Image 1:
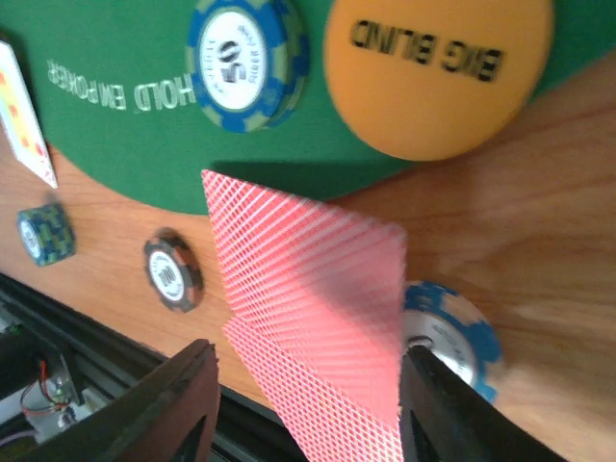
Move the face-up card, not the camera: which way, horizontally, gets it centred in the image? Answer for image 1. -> Right
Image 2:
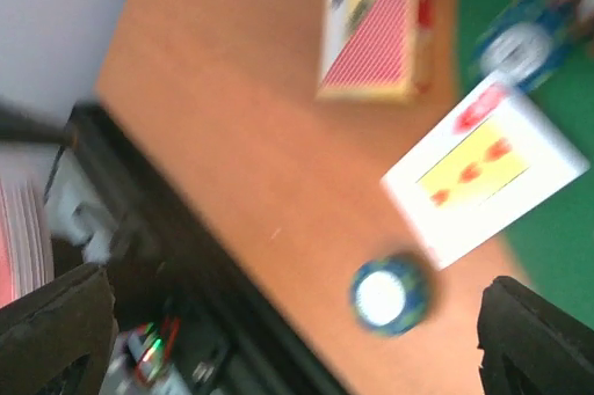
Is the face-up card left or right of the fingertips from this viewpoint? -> Right
